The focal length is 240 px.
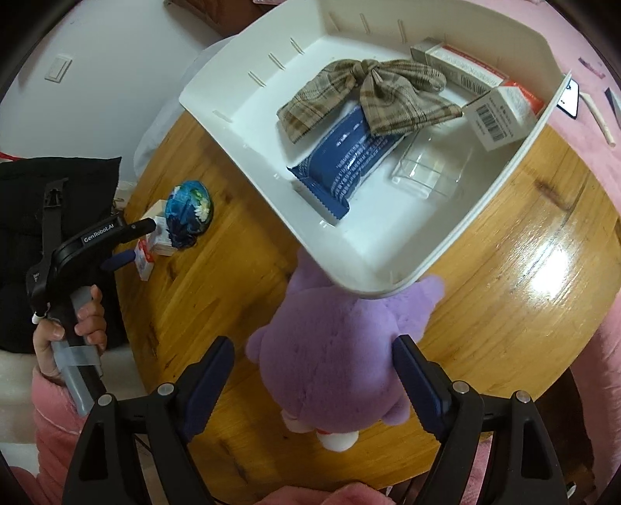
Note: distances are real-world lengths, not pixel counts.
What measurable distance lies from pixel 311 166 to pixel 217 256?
14.5cm

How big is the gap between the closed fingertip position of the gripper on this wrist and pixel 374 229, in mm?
91

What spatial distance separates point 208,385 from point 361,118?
184mm

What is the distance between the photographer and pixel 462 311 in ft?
0.45

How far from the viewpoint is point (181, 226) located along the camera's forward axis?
0.24 metres

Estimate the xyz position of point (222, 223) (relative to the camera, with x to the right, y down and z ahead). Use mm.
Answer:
(-96, -49, 245)

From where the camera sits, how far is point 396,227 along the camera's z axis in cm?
16.3

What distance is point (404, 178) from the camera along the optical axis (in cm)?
15.9

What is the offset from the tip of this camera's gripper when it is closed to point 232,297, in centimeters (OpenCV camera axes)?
(-8.1, -0.7, 10.7)

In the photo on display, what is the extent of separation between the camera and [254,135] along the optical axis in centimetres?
21.1

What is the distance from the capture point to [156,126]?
292 mm

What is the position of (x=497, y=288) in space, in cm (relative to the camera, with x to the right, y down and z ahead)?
(12.3, 1.3, 12.2)

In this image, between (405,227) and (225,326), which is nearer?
(405,227)

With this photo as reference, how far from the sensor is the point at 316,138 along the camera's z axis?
190 mm

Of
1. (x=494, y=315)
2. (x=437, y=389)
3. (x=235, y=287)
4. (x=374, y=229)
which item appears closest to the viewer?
(x=437, y=389)

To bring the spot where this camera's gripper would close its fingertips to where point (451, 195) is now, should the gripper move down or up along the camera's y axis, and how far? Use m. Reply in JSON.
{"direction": "up", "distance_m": 0.088}

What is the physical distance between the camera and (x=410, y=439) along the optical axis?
0.15 metres

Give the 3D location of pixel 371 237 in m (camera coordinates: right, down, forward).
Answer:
(0.045, -0.024, 0.173)

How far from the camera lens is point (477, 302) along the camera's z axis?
13.1cm

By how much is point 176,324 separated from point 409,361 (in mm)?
298

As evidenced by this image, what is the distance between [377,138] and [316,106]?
5.9 centimetres

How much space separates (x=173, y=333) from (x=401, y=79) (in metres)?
0.38

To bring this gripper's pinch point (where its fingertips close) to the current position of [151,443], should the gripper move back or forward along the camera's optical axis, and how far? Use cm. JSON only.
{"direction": "back", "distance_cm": 8.8}

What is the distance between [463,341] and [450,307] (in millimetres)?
27

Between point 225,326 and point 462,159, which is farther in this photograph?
point 225,326

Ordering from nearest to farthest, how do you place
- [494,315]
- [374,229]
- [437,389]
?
1. [437,389]
2. [494,315]
3. [374,229]

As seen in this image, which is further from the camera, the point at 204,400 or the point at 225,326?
the point at 225,326
